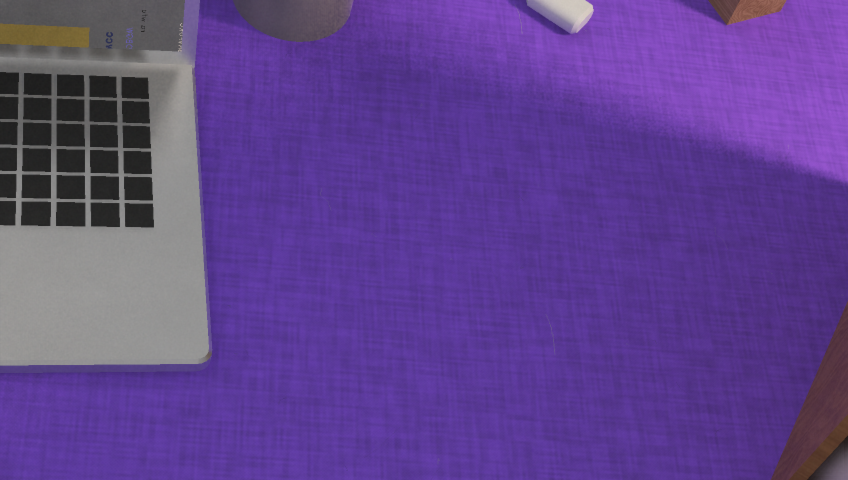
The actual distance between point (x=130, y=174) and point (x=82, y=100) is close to 60 mm.
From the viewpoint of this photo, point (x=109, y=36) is 913 mm away.
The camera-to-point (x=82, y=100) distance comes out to 900 mm.
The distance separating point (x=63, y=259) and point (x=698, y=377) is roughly 373 mm.
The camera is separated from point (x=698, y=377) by 895 mm.
